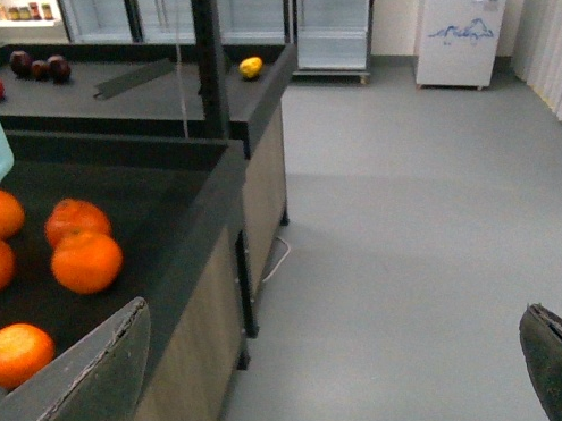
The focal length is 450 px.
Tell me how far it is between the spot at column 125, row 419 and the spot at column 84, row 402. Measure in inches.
I get 0.7 inches.
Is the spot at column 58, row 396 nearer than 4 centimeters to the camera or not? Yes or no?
No.
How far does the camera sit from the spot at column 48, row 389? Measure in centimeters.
7.2 centimeters, roughly.
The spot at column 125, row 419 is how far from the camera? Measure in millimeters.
About 89 millimeters.
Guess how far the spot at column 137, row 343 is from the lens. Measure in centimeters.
Close to 9.3 centimeters.
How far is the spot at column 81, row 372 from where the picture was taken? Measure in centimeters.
It's about 7.5 centimeters away.
